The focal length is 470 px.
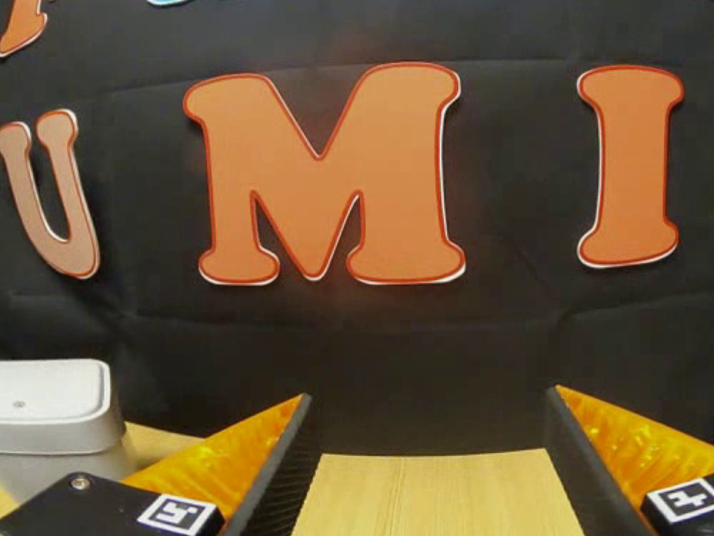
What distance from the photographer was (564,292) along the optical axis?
2.034ft

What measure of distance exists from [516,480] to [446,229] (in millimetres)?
465

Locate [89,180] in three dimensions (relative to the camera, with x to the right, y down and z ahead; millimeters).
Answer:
(-374, -118, 559)

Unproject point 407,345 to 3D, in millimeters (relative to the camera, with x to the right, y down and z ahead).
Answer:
(70, 127, 661)

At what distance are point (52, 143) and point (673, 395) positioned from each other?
1.089m

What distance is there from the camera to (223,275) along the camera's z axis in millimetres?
612

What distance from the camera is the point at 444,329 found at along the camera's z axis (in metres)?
0.653

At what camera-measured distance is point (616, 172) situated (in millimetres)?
555

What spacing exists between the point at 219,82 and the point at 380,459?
707mm

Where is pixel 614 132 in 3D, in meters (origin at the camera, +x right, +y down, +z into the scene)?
(0.350, -0.200, 0.537)

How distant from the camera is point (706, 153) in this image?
1.745 feet

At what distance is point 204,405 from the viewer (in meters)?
0.664

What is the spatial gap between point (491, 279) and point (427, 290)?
0.091 meters

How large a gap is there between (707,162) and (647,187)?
0.123 meters

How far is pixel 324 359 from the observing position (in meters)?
0.663

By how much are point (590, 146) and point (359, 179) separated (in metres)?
0.321

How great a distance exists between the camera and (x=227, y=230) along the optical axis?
601 mm

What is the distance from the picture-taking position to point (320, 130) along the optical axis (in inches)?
22.79
